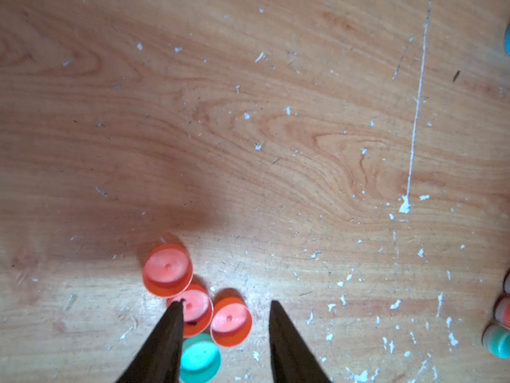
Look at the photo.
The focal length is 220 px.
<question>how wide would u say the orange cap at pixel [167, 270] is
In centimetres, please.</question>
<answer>3 centimetres</answer>
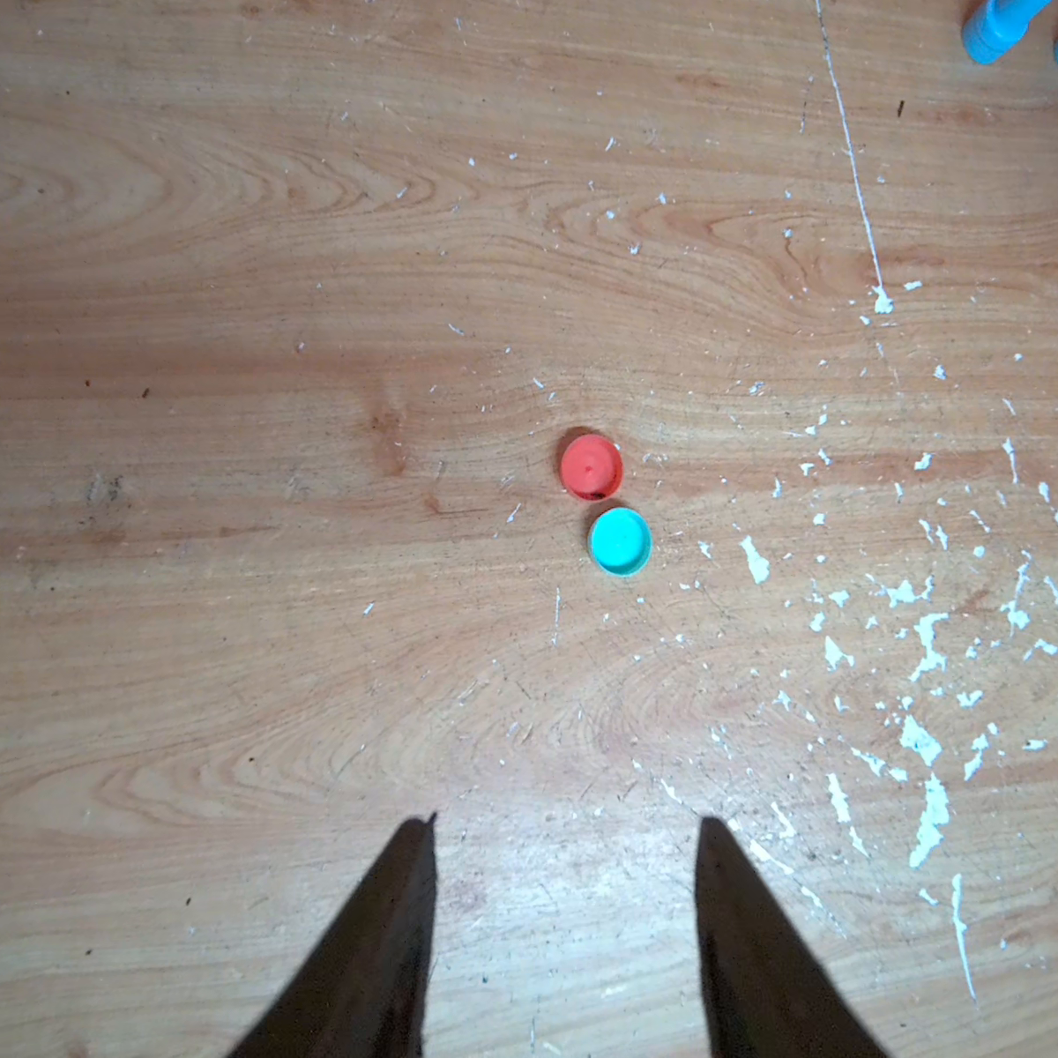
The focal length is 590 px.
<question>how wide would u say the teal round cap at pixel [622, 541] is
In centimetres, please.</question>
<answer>3 centimetres</answer>
